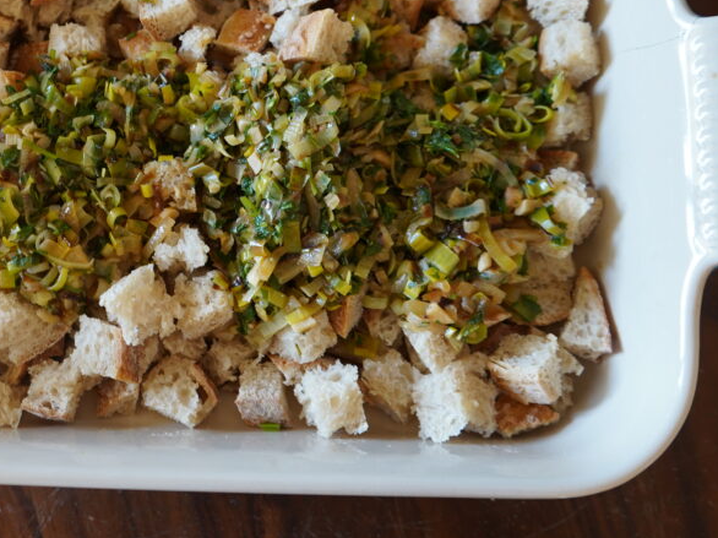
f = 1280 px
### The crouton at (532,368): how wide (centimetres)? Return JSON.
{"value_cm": 3.5}

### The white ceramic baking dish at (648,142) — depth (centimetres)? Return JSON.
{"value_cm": 48.3}

